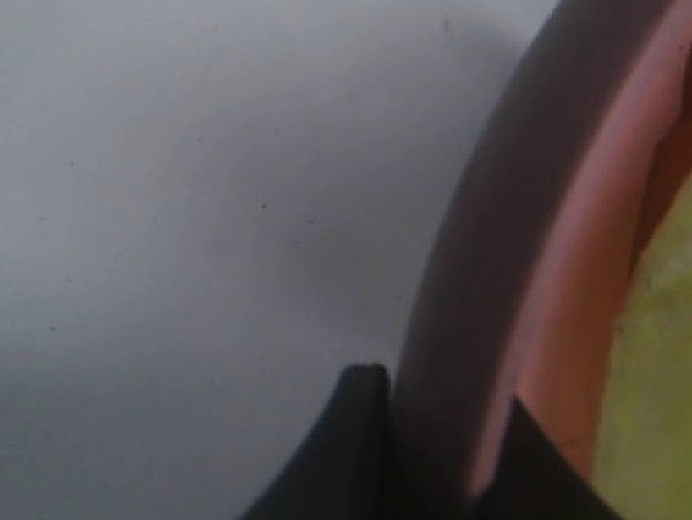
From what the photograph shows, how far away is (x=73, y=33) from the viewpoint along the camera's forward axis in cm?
20.4

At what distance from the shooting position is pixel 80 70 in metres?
0.21

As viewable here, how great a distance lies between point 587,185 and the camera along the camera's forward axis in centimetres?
7.7

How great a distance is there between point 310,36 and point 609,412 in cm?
15.3

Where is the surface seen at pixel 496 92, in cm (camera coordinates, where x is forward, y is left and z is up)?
(27.8, -5.0, 5.6)

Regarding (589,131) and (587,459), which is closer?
(589,131)

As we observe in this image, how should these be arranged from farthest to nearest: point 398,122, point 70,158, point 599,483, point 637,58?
point 398,122 → point 70,158 → point 599,483 → point 637,58

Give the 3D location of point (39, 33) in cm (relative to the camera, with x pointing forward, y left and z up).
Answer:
(20.0, 7.1, 5.3)

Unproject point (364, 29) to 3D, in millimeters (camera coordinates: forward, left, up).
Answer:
(244, -5, 67)

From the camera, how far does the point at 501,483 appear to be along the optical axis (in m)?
0.09

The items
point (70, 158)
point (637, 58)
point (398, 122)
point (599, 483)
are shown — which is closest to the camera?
point (637, 58)

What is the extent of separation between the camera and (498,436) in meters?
0.08

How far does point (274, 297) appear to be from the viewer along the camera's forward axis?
0.833 ft

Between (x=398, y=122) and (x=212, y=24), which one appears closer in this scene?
(x=212, y=24)

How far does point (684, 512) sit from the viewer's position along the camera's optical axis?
11.5 centimetres

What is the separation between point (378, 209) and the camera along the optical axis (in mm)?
265

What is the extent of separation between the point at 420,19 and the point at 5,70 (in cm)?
11.8

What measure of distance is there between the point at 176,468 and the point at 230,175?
0.283 ft

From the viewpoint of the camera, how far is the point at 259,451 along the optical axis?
26.7 centimetres

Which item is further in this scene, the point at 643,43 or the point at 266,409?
the point at 266,409

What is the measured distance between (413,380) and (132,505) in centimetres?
18.2

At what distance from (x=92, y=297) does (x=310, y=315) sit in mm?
66

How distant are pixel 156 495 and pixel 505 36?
0.581 ft
